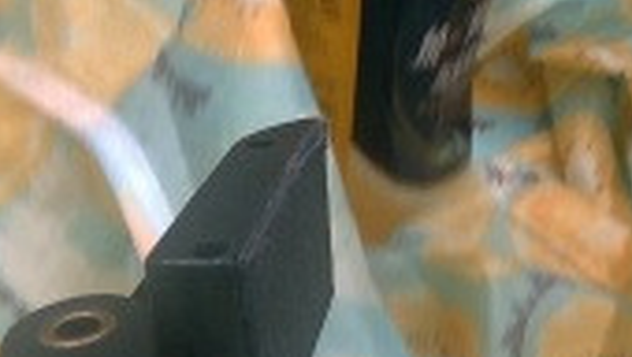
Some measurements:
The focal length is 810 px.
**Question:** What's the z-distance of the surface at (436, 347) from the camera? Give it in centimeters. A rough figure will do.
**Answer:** 18 centimeters

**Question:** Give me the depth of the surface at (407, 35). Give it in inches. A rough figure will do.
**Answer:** 7 inches

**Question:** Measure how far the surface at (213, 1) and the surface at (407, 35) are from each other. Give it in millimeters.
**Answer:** 40 millimeters

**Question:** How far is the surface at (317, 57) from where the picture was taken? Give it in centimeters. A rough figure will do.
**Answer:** 18 centimeters

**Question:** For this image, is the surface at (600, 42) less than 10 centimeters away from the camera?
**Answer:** No

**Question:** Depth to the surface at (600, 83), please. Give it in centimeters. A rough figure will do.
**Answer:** 24 centimeters

